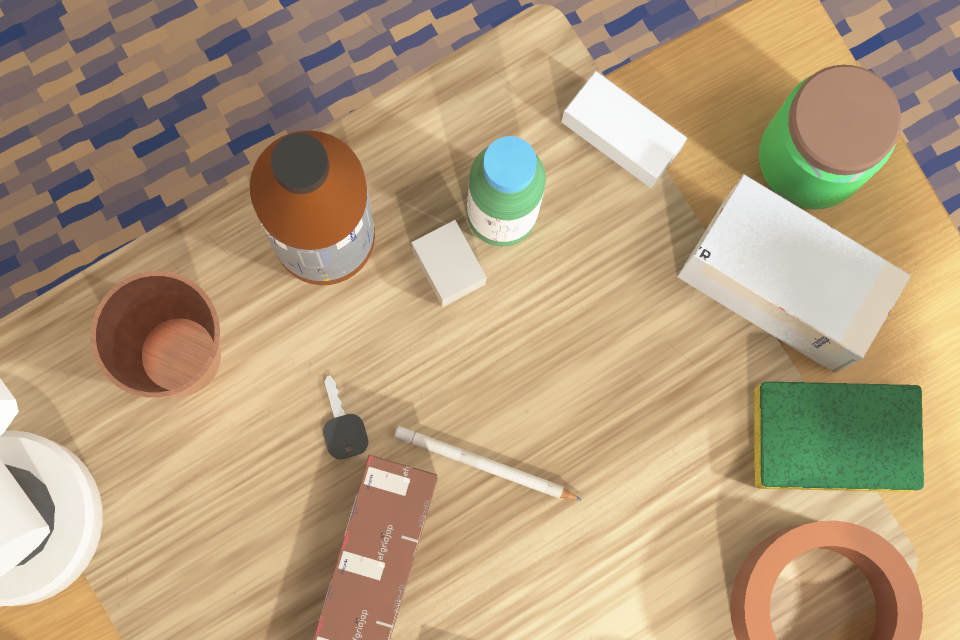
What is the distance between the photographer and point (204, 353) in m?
1.021

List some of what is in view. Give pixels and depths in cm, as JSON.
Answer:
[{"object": "sponge", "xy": [838, 436], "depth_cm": 100.0}, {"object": "bottle", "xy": [505, 191], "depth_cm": 92.9}]

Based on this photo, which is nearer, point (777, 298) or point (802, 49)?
point (777, 298)

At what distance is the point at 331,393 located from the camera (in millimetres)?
1020

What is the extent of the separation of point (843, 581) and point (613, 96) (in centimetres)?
33.6

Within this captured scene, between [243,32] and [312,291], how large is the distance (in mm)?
922

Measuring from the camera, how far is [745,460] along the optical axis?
1022 millimetres

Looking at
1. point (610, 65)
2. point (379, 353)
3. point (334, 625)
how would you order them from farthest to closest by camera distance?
point (610, 65) → point (379, 353) → point (334, 625)

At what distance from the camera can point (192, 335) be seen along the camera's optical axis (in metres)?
1.023

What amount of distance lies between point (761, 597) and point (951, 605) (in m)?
0.138

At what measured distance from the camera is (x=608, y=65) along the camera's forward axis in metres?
1.888

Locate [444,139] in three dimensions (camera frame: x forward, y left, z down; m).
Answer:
(1.052, 0.023, -0.117)

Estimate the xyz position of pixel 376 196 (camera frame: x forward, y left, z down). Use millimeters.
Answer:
(1044, 66, -79)

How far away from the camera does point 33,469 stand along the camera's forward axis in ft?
3.203

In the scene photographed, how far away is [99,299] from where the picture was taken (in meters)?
1.029

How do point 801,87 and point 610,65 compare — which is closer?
point 801,87

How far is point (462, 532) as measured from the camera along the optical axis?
1011 mm

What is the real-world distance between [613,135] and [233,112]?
0.927 m
